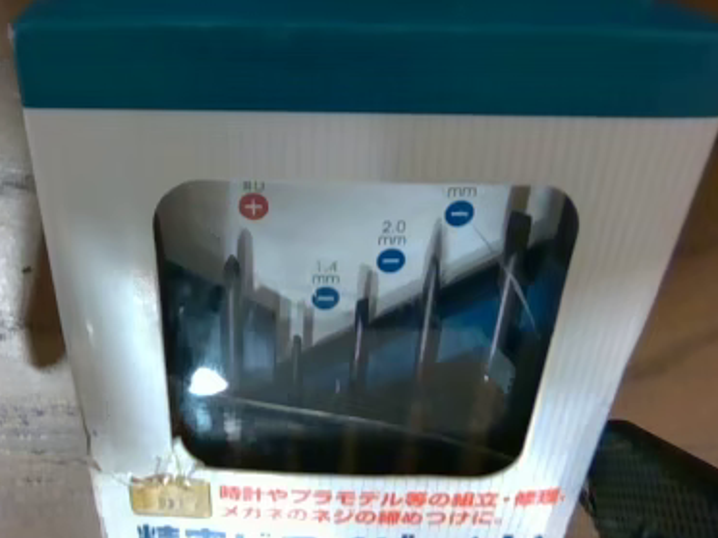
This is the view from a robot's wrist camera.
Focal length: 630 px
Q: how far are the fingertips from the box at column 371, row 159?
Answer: 5.2 cm
